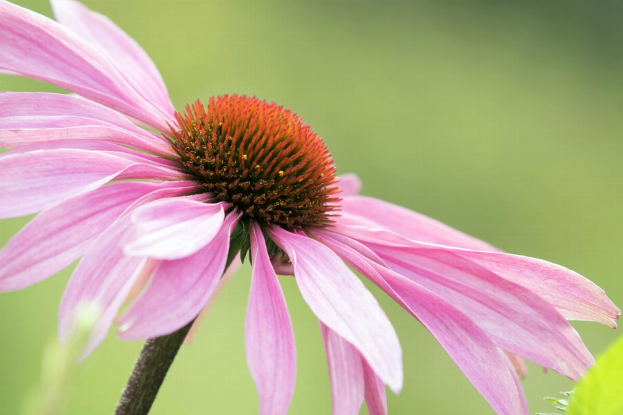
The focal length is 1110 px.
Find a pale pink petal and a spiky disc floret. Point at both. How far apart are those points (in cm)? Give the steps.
Pale pink petal: at (522, 273), depth ≈ 17.0 cm
Spiky disc floret: at (258, 160), depth ≈ 19.3 cm
Difference in the image plane ≈ 4.5 cm
Depth difference = 19.3 - 17.0 = 2.3 cm
Straight-line distance = √(difference in the image plane² + depth difference²) = √(4.5² + 2.3²) = 5.1 cm
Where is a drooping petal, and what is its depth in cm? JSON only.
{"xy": [496, 306], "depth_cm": 16.7}
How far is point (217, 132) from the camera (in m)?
0.20
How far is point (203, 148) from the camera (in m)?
0.19
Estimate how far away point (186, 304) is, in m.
0.14
